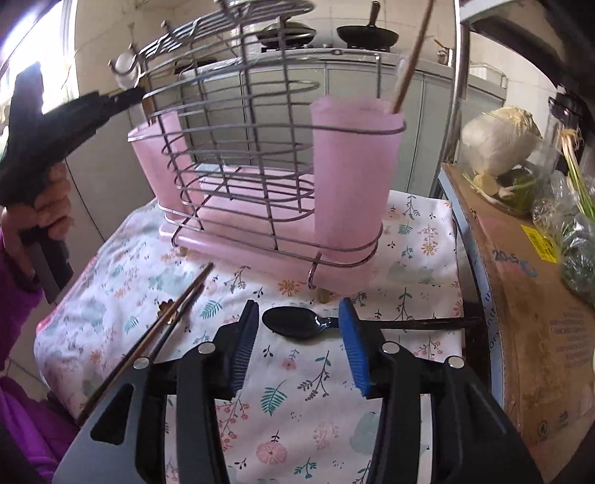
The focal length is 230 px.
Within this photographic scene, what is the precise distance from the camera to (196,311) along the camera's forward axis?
0.214 m

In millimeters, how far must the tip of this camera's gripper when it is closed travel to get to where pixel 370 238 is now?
86

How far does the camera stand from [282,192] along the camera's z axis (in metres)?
0.280

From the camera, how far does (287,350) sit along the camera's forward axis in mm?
184

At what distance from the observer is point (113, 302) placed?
219mm

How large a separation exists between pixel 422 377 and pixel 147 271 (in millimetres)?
308

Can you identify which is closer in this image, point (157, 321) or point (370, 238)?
point (370, 238)

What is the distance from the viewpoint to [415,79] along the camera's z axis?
63.4 cm

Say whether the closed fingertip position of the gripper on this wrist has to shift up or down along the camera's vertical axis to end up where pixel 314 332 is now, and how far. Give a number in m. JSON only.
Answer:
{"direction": "down", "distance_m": 0.038}

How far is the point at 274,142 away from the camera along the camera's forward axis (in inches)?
40.52

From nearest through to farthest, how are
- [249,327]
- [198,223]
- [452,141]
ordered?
[249,327], [198,223], [452,141]

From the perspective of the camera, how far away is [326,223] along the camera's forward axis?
0.175 metres

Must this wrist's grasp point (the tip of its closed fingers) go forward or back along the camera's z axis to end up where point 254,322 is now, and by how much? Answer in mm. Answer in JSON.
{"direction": "back", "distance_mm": 20}

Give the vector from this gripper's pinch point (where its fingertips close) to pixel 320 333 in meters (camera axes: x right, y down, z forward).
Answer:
(0.018, 0.040, 0.062)

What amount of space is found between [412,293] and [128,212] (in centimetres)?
112.6

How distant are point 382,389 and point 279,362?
132 millimetres

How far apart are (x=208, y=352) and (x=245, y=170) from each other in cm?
31.3

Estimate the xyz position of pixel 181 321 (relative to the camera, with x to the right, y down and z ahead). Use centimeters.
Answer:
(-12.2, 7.8, 20.7)

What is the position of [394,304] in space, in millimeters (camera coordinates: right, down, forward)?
(94, 58, 207)

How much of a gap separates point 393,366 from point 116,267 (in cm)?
35.9

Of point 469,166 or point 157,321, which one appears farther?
point 469,166

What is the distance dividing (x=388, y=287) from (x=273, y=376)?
13.9cm

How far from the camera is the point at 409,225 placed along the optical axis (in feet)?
0.933

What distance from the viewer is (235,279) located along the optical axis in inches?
9.48

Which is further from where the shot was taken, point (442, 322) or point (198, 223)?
point (198, 223)

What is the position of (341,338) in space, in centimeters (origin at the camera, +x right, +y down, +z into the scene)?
(3.8, 8.1, 18.7)

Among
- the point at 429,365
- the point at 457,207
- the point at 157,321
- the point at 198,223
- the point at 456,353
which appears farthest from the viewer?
the point at 457,207
